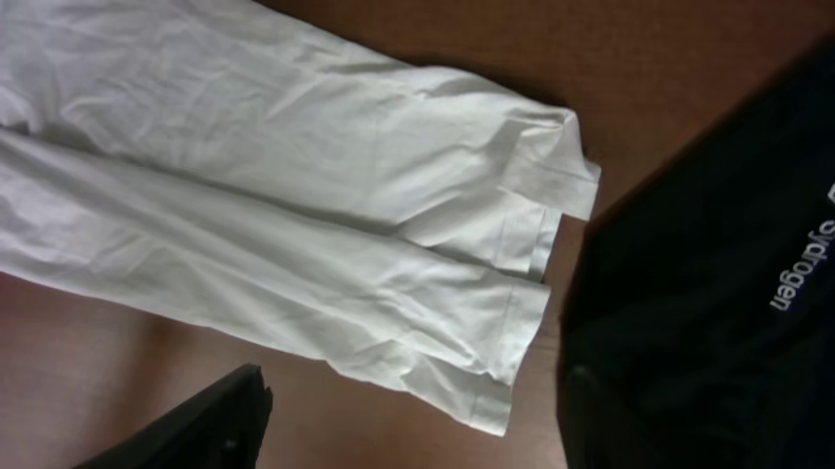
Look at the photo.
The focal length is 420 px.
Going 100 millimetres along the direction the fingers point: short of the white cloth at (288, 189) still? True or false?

true

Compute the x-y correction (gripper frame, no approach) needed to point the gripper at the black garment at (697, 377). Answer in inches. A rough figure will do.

7 inches right and 5 inches down

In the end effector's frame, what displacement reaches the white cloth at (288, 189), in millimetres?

98 millimetres left, 34 millimetres down and 239 millimetres forward

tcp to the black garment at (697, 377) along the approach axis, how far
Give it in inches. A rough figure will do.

6 inches

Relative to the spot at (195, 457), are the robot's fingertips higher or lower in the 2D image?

higher

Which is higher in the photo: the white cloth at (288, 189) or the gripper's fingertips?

the white cloth at (288, 189)

